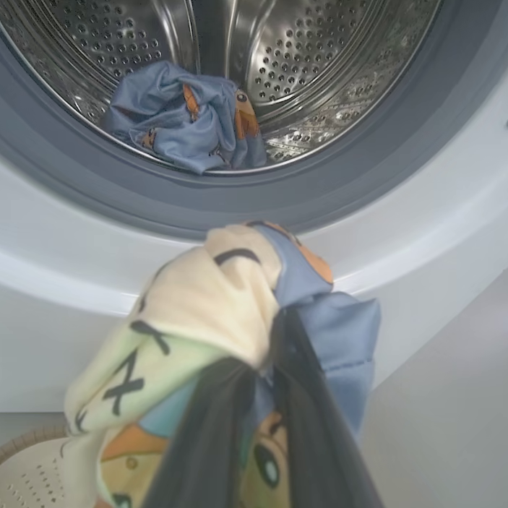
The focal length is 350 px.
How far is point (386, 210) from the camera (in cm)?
28.1
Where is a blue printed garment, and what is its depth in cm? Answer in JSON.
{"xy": [180, 113], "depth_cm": 29.7}
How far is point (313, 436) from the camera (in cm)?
6.2
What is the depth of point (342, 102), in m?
0.516
